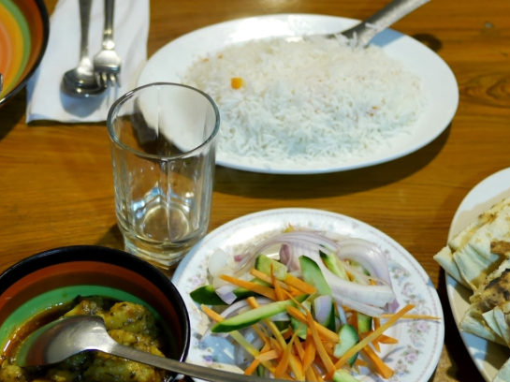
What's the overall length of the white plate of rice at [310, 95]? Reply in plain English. From one end to the other, the white plate of rice at [310, 95] is roughly 25 cm.
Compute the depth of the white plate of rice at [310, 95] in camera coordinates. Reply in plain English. From the viewpoint of this photo, the white plate of rice at [310, 95] is 81 cm away.
